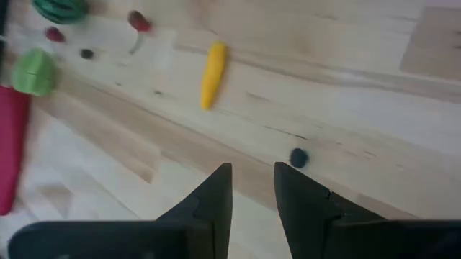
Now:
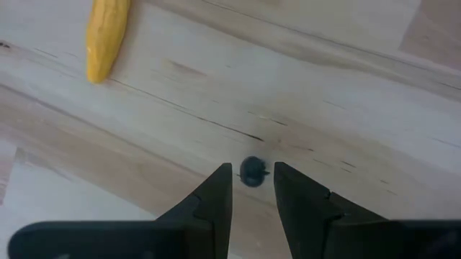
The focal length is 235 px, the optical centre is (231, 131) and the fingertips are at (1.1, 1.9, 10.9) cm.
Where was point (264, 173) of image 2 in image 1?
[306, 160]
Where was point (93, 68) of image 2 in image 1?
[204, 101]
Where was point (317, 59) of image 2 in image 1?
[342, 83]
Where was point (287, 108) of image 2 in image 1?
[321, 117]
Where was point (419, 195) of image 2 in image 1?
[426, 173]
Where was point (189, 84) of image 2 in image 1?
[260, 106]
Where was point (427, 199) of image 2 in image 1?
[433, 176]
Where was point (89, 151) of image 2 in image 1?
[201, 151]
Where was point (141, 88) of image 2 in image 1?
[231, 110]
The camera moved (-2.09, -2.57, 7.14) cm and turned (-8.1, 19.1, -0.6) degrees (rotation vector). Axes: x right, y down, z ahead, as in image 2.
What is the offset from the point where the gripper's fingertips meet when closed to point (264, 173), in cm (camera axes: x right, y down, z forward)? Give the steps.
In image 1: (306, 160)
Lens distortion: small
Corrected for the turn = (306, 160) rotated by (8.1, -19.1, 0.6) degrees = (225, 126)
Disparity in y = 126 - 173 = -47 px
Pixels from centre = 126 - 131 = -5 px
Depth = (focal length * move down - pixels from centre * move ahead) / disparity = (235 * (-2.57) - (-5) * 7.14) / (-47) = (-603.95 - (-35.7)) / (-47) = -568.25 / (-47) = 12.1 cm
Right of the camera = (x - centre x) * depth / focal length = (264 - 231) * 12.1 / 235 = 1.7 cm
Down from the camera = (y - centre y) * depth / focal length = (173 - 131) * 12.1 / 235 = 2.2 cm
From the fingertips = (right, down, depth) - fingertips = (1.7, 2.2, 12.1) - (1.1, 1.9, 10.9) = (0.6, 0.3, 1.2) cm
Would the fingertips close on that exact spot? maybe
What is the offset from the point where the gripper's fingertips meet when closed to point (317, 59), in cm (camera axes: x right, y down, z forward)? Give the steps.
In image 1: (342, 83)
Lens distortion: small
Corrected for the turn = (342, 83) rotated by (8.1, -19.1, 0.6) degrees = (259, 54)
Disparity in x = 259 - 317 = -58 px
Pixels from centre = 259 - 231 = 28 px
Depth = (focal length * move right - pixels from centre * move ahead) / disparity = (235 * (-2.09) - 28 * 7.14) / (-58) = (-491.15 - 199.92) / (-58) = -691.07 / (-58) = 11.9 cm
Right of the camera = (x - centre x) * depth / focal length = (317 - 231) * 11.9 / 235 = 4.4 cm
Down from the camera = (y - centre y) * depth / focal length = (59 - 131) * 11.9 / 235 = -3.6 cm
From the fingertips = (right, down, depth) - fingertips = (4.4, -3.6, 11.9) - (1.1, 1.9, 10.9) = (3.3, -5.5, 1.0) cm
Would the fingertips close on that exact spot? no
